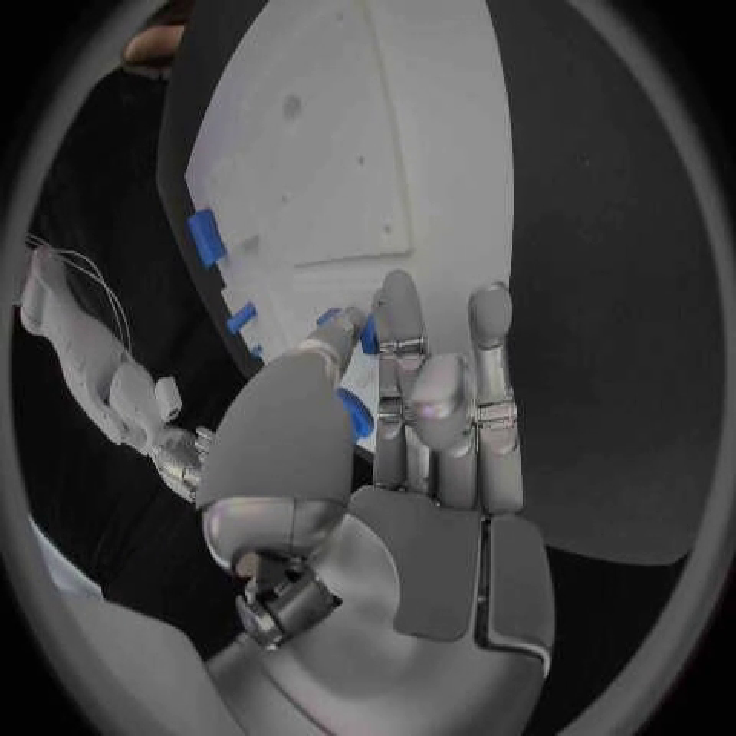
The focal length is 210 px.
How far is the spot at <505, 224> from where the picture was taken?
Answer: 7.6 cm
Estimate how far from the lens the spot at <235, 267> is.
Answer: 23.5 cm
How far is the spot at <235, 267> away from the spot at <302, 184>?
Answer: 19.0 cm
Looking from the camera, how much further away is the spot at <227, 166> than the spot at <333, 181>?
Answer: 3.1 cm
